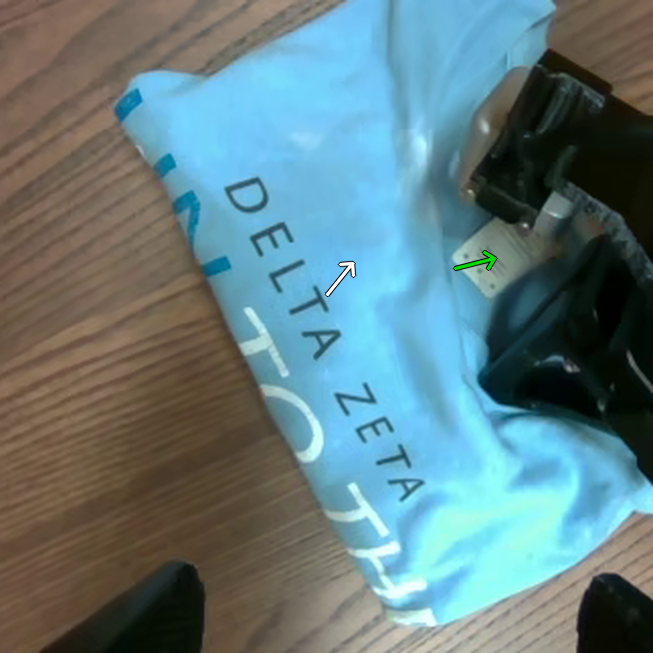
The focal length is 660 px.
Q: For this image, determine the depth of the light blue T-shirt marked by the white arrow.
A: 0.265 m
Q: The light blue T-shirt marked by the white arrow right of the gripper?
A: no
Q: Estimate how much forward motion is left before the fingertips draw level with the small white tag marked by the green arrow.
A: 0.200 m
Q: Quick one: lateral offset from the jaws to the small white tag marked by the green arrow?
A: right: 0.042 m
